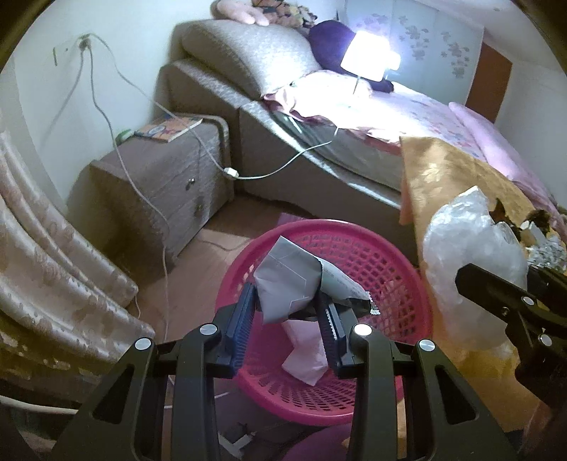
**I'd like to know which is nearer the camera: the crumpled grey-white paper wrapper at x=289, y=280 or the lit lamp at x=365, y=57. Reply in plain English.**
The crumpled grey-white paper wrapper is the nearer one.

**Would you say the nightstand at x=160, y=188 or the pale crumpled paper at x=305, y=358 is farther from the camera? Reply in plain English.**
The nightstand is the more distant one.

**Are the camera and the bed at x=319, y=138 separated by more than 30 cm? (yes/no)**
yes

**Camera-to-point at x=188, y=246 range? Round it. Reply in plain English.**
87 cm, roughly.

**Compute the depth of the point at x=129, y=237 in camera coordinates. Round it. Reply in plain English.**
Looks like 83 cm.

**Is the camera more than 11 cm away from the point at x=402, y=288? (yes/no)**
yes

